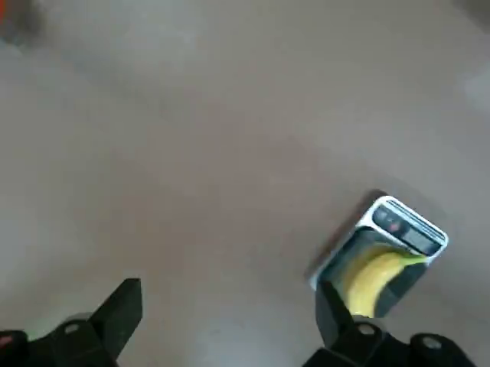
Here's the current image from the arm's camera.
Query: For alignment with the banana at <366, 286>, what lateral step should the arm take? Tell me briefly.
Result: Should be 7.8 in to the right.
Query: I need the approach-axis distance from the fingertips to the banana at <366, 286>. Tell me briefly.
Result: About 12.3 in.
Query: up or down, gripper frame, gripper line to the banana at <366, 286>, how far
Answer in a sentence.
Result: Move 5.9 in down.
